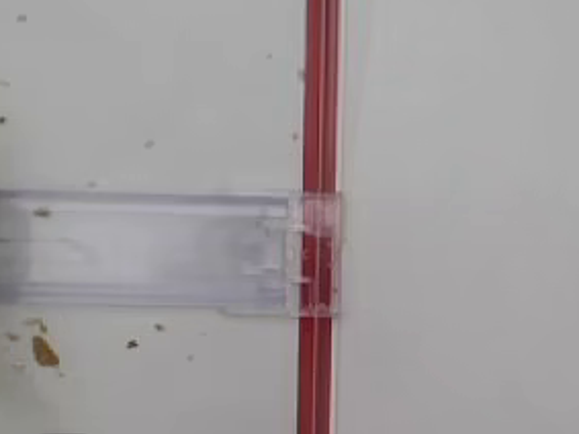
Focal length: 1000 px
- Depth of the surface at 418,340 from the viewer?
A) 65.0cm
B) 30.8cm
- B
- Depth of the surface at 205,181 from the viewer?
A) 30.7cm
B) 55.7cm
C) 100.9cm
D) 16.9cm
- A
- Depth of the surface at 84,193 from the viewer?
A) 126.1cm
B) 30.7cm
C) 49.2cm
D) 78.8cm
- B
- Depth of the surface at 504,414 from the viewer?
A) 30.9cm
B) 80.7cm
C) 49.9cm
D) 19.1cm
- A
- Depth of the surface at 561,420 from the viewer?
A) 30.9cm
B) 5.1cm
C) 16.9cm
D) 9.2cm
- A
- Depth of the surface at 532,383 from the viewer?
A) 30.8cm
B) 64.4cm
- A
